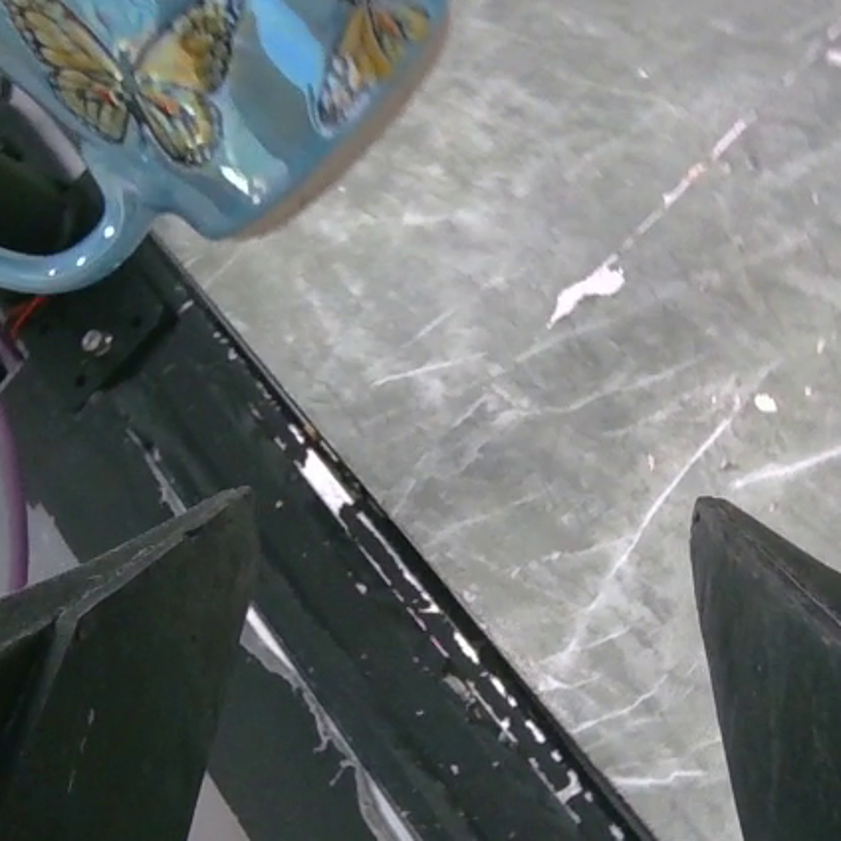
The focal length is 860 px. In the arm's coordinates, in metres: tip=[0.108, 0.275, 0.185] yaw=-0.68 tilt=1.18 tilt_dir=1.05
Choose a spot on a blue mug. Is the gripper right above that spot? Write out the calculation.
Blue mug: pixel (223, 52)
Where the gripper would land: (666, 584)
Error right in the image ≈ -0.045 m
Error up in the image ≈ 0.089 m
Image right, in the arm's axes = (cos(yaw), sin(yaw)) = (cos(-0.68), sin(-0.68)) = (0.778, -0.629)
Image up, in the arm's axes = (-sin(yaw), cos(yaw)) = (0.629, 0.778)
Move = error right × image right + error up × image up = -0.045 × (0.778, -0.629) + 0.089 × (0.629, 0.778) = (0.021, 0.098) m
New position = tip + move = (0.108, 0.275) + (0.021, 0.098) = (0.129, 0.373) m
Distance to move = √(0.021² + 0.098²) = 0.100 m
Lined up (within 0.02 m)? 0.100 ≥ 0.02, so no
